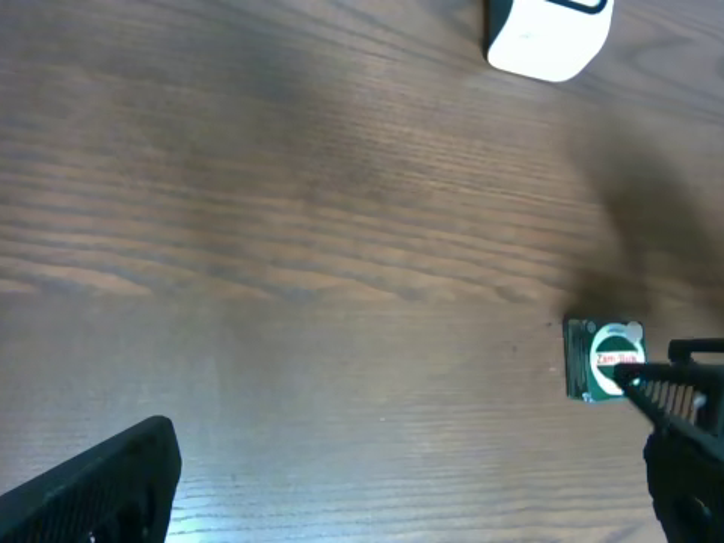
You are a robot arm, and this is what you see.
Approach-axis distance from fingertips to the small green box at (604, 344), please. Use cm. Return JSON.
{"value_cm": 24.7}
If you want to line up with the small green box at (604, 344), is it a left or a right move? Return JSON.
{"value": "right"}
